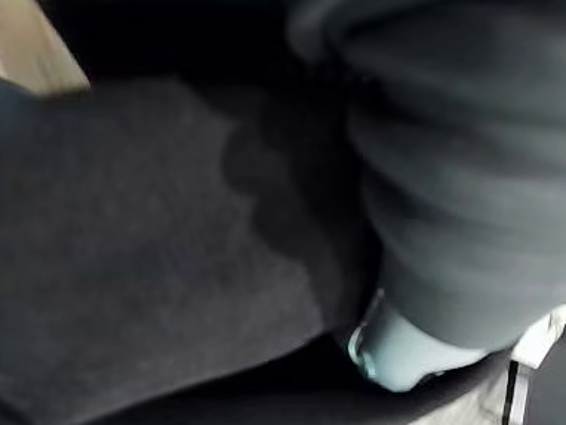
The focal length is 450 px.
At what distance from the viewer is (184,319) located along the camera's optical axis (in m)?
0.104

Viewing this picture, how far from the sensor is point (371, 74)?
75mm

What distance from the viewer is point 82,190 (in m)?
0.103

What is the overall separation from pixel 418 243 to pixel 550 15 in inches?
1.41

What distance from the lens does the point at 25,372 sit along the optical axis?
3.96 inches

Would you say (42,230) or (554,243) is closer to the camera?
(554,243)

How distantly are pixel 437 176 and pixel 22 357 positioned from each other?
0.098 meters

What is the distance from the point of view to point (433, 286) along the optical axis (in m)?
0.080

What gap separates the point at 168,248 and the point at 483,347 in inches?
2.81

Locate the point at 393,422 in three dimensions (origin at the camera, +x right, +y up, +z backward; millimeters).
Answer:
(29, -55, -112)

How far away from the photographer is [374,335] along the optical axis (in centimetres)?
9.7

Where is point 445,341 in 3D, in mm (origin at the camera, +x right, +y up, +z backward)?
(32, -26, -87)

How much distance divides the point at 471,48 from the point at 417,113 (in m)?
0.012

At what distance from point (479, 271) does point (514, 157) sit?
0.021m

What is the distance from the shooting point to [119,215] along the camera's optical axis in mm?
104

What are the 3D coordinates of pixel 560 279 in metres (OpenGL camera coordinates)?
(0.045, -0.011, -0.072)

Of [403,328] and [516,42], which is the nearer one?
[516,42]

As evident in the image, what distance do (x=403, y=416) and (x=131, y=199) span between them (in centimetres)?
8.7

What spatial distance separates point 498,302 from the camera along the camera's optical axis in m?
0.078

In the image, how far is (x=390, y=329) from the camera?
9.2 centimetres

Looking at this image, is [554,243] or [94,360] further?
[94,360]
